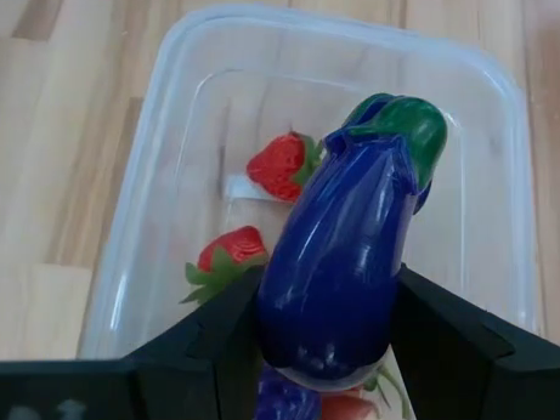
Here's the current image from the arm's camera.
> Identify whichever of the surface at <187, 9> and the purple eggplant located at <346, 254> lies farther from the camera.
the surface at <187, 9>
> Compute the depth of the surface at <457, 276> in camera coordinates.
about 7.7 in
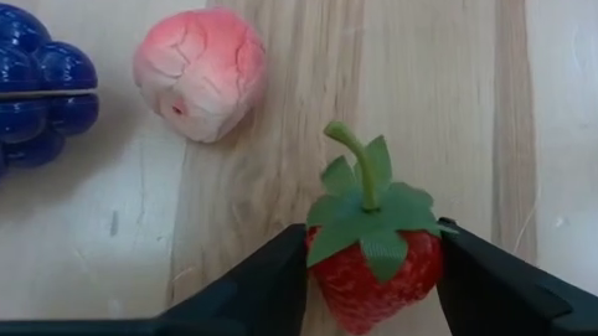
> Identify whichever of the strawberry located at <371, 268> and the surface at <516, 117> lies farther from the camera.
the surface at <516, 117>
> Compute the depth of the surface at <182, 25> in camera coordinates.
about 3.6 in
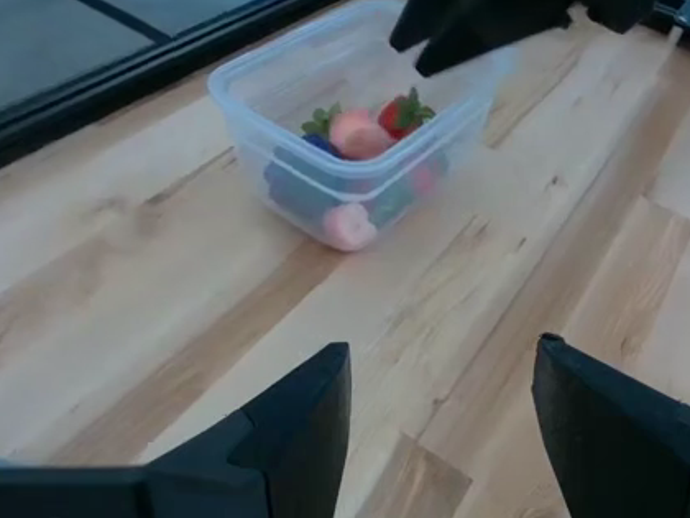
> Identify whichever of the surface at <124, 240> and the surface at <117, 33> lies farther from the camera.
the surface at <117, 33>
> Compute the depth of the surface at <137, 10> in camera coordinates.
about 93.5 in
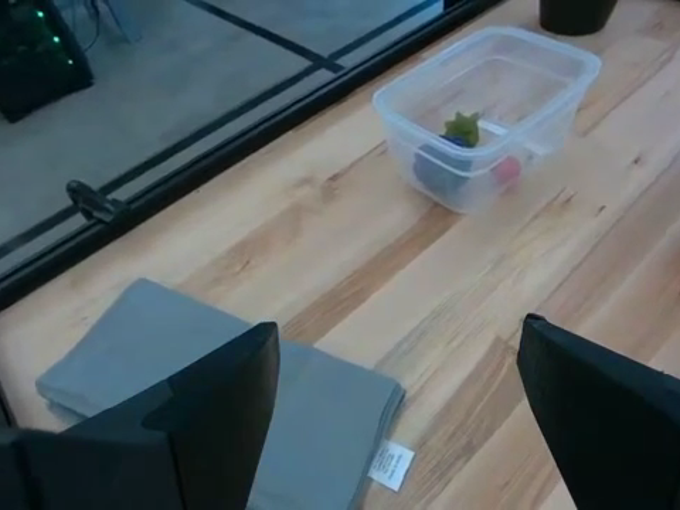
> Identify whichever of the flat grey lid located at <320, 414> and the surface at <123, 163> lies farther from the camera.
the surface at <123, 163>
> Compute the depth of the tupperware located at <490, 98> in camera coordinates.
about 18.5 in
